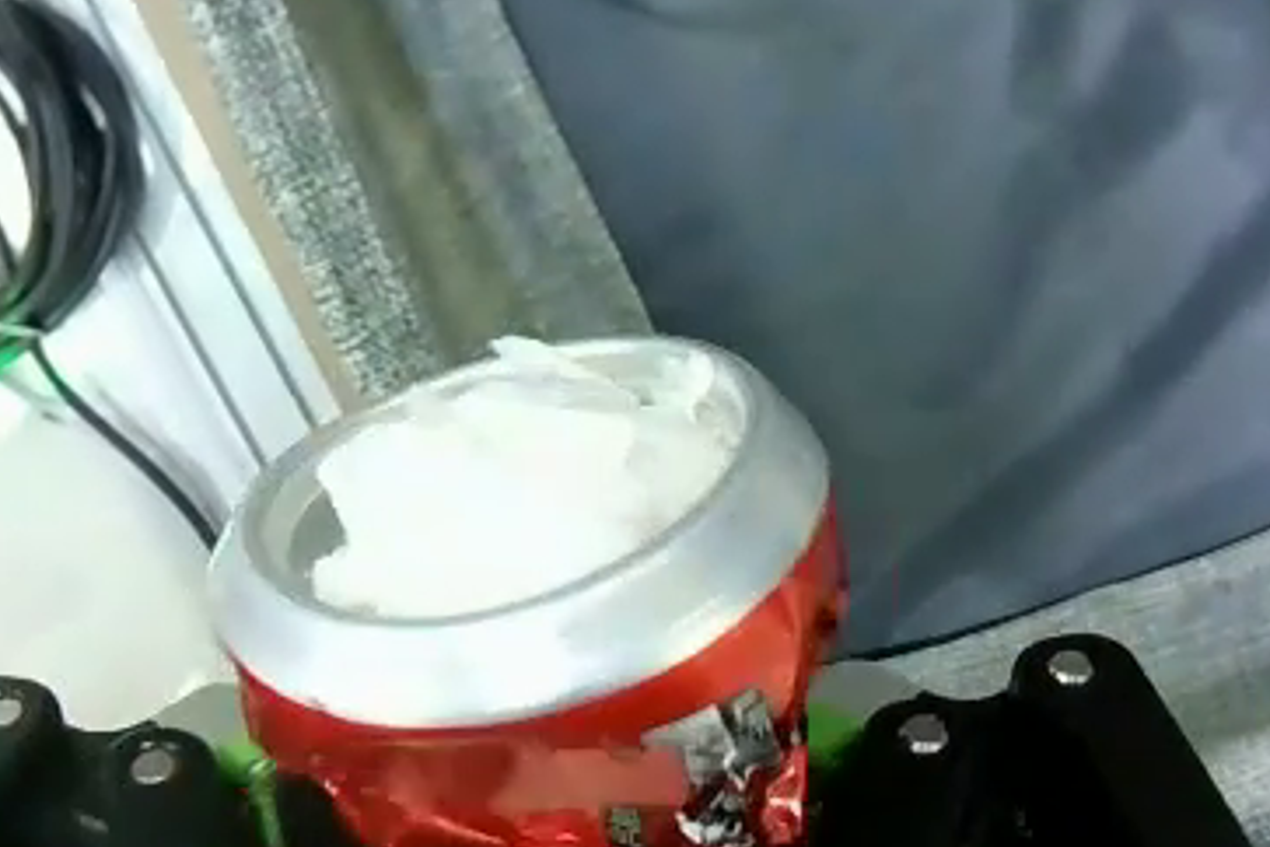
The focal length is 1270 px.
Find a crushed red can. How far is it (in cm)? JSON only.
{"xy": [575, 761], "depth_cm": 9.3}
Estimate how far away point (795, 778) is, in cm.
9.4
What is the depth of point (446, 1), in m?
0.269
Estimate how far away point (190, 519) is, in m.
0.487
